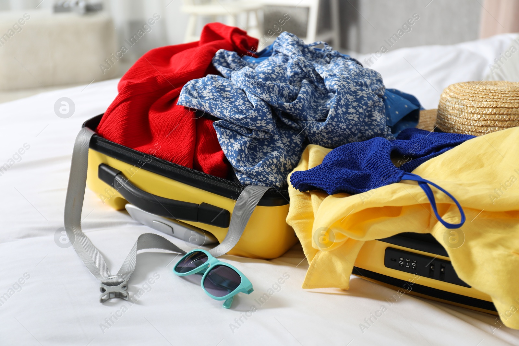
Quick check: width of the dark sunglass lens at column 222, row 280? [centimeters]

5.5

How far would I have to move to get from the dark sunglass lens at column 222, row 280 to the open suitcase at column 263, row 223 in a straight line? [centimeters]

12.3

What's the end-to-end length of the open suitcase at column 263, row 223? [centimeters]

69.8

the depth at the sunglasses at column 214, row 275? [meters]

0.895

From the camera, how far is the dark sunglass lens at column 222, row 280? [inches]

34.8

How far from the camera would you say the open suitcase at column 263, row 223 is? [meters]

0.954

